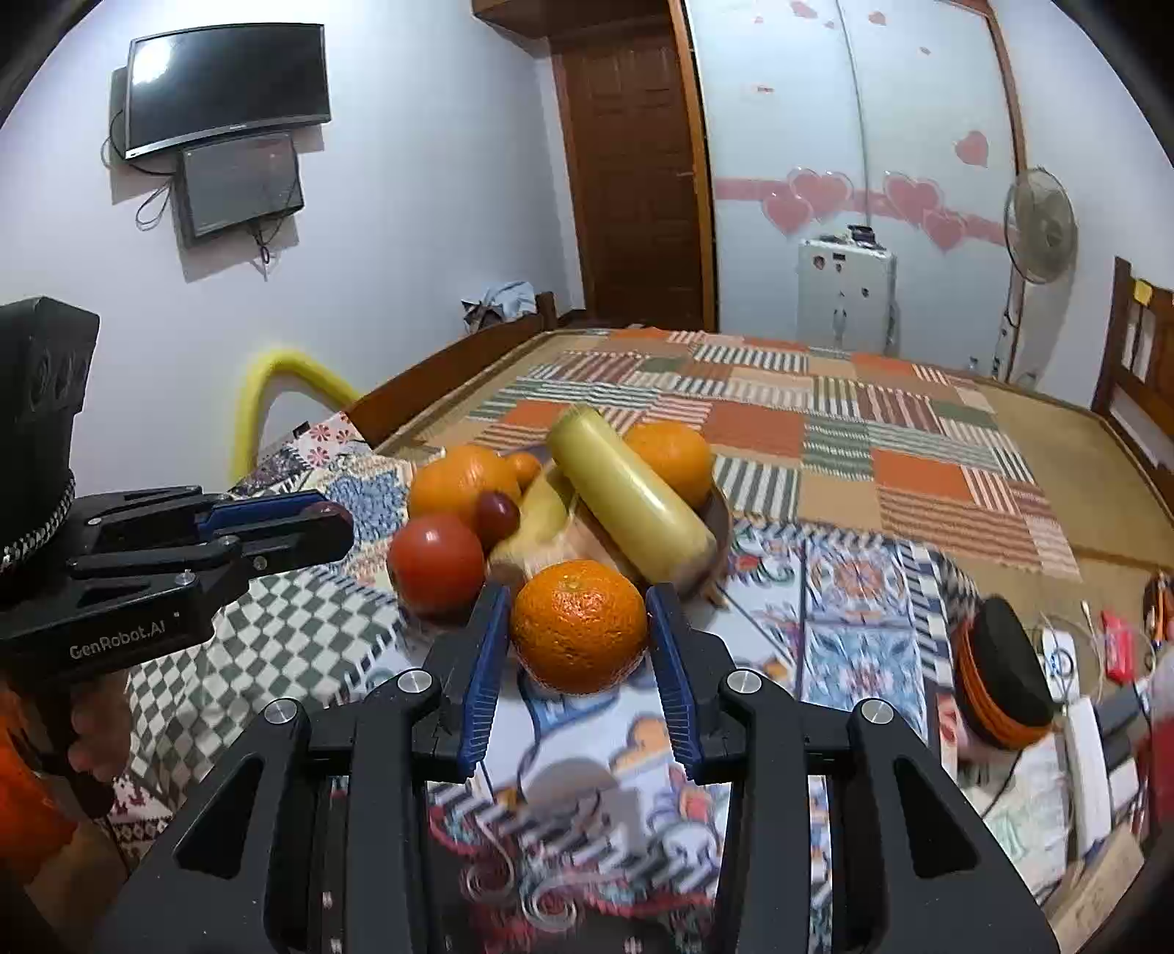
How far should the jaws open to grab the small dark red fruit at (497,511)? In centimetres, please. 2.4 centimetres.
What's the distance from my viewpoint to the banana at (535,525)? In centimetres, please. 22.5 centimetres.
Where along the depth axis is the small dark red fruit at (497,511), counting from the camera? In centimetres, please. 21.8 centimetres.
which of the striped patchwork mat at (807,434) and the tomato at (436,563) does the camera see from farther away The striped patchwork mat.
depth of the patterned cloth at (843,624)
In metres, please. 0.195 metres.
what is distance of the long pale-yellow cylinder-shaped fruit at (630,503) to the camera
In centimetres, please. 20.6 centimetres.
